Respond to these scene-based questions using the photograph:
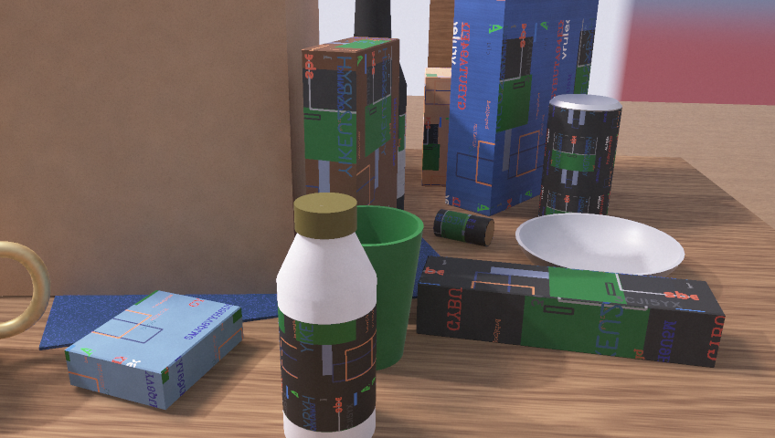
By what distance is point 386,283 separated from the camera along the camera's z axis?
38.4 centimetres

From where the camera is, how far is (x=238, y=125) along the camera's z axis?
45.6 centimetres

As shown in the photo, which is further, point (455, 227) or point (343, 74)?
point (455, 227)

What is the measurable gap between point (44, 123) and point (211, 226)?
130 mm

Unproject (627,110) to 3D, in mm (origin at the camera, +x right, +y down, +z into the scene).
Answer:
(1667, -752, 4610)

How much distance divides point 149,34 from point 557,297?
31.4cm

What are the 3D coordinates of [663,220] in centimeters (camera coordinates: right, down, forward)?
(27.9, 0.1, 67.0)

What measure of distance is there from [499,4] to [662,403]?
1.241 feet

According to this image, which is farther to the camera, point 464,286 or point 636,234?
point 636,234

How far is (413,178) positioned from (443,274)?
1.149 feet

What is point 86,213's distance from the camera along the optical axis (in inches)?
18.63

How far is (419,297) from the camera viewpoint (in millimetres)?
443

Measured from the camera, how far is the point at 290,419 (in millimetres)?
341

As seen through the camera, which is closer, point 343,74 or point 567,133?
point 343,74

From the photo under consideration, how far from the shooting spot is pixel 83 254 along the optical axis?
1.588 feet

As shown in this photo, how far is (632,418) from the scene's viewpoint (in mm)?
371

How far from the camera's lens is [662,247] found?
550 millimetres
